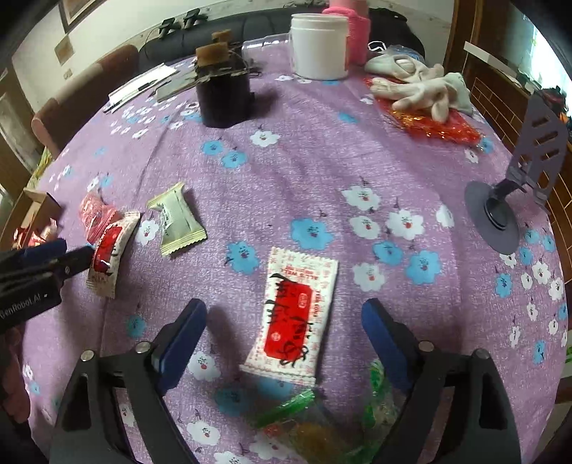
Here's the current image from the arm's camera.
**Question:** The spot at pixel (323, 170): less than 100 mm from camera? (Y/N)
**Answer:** N

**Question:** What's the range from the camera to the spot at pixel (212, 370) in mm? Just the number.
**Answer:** 105

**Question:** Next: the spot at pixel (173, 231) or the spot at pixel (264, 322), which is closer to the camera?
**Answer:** spot at pixel (264, 322)

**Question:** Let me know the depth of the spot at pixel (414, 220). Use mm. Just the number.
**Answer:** 135

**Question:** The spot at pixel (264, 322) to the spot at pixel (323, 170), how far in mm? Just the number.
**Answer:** 120

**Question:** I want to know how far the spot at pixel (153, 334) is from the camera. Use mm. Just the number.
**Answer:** 115

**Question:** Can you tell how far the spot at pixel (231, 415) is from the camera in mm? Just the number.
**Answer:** 91

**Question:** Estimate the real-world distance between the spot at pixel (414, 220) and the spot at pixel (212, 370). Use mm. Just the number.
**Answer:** 162

